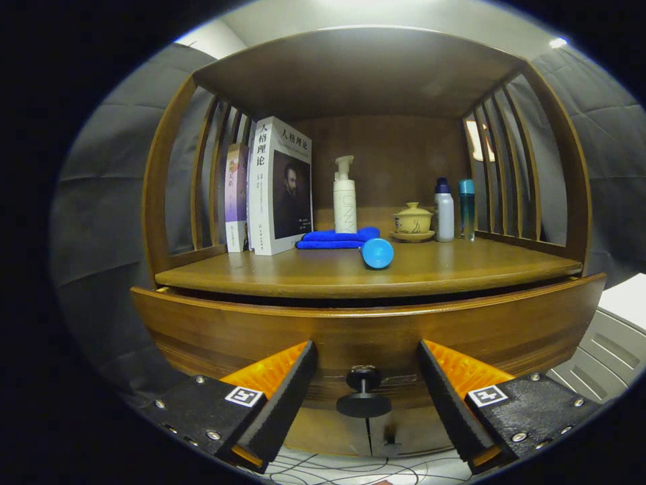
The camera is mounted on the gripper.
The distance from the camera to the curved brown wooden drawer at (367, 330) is 135 millimetres.
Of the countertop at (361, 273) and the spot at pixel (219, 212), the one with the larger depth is the spot at pixel (219, 212).
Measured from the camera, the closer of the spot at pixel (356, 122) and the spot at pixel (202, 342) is the spot at pixel (202, 342).
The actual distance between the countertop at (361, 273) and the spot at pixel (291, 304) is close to 76 millimetres.
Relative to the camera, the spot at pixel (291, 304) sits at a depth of 186 millimetres.
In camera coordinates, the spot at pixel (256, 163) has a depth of 334 millimetres.
